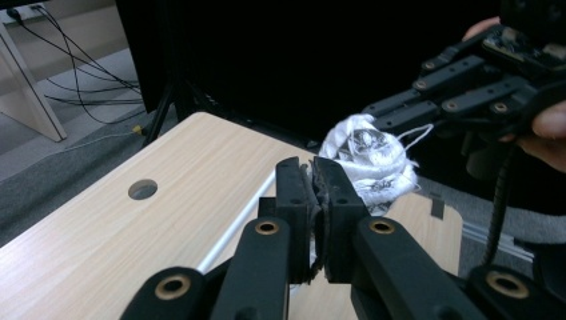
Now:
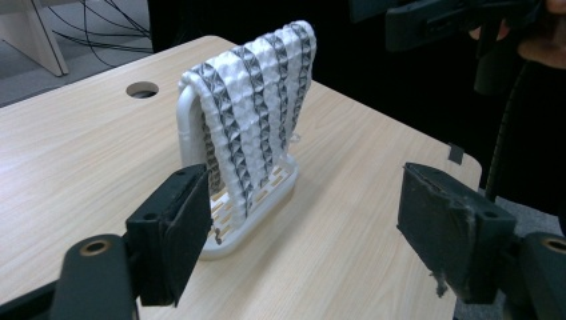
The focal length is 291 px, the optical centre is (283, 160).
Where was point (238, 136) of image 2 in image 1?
hidden
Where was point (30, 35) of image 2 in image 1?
[27, 107]
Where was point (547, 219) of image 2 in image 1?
[547, 217]
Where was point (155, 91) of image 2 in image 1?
[155, 186]
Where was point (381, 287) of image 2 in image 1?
out of view
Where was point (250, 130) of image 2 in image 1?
hidden
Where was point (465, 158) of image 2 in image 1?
[446, 210]
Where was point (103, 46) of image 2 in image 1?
[95, 103]
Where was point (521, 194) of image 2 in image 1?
[516, 199]
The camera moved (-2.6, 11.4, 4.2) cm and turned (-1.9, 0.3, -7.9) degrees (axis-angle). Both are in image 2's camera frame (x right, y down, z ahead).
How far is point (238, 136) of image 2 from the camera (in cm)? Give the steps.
Match in image 1: hidden, so can't triangulate
Estimated depth ~ 18.5 cm
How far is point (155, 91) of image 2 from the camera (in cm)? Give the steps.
Match in image 1: (155, 186)
Lens distortion: small
Corrected for the turn = (155, 186) rotated by (1.9, -0.3, 7.9) degrees = (152, 158)
Parallax in y = 158 - 91 = 67 px
Pixels from centre = 158 - 160 = -2 px
Depth = (focal length * move down - pixels from centre * move ahead) / parallax = (291 * 11.4 - (-2) * 4.2) / 67 = (3317.4 - (-8.4)) / 67 = 3325.8 / 67 = 49.6 cm
